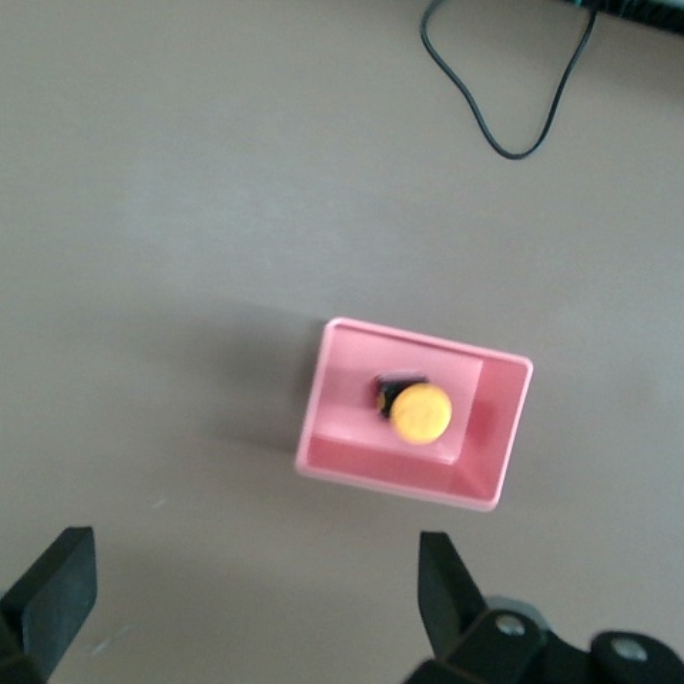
(1) Would the gripper still be short of the yellow cap after advancing 0.08 m in the direction it points? Yes or no?
Solution: yes
(2) Would the gripper still be short of the pink box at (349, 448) after advancing 0.2 m in the direction it points? Yes or no?
Solution: yes
(3) Is the pointing axis of your fingers within 0.035 m of the pink box? Yes or no?
Solution: no
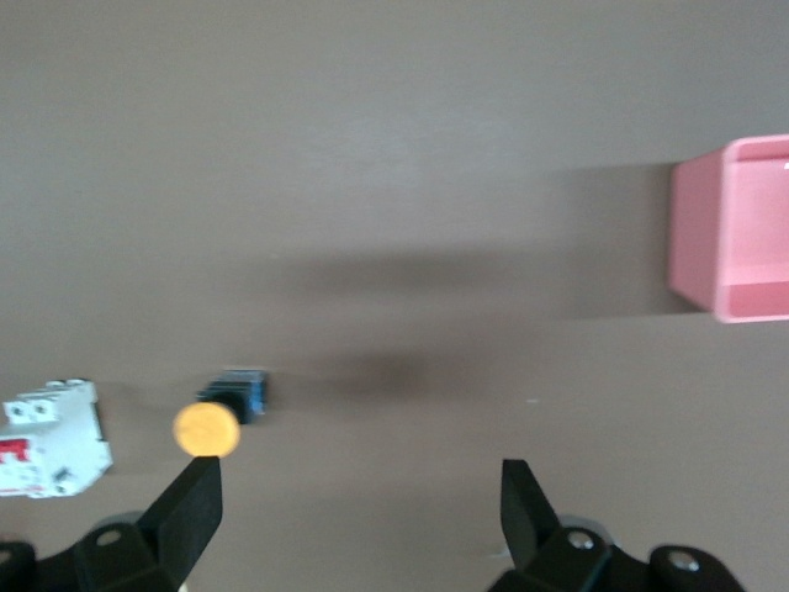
(4) Would the gripper still be short of the yellow cap after advancing 0.3 m in the direction it points? Yes or no?
Solution: no
(5) Would the gripper still be short of the pink bin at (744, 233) after advancing 0.34 m in the direction it points? Yes or no?
Solution: no
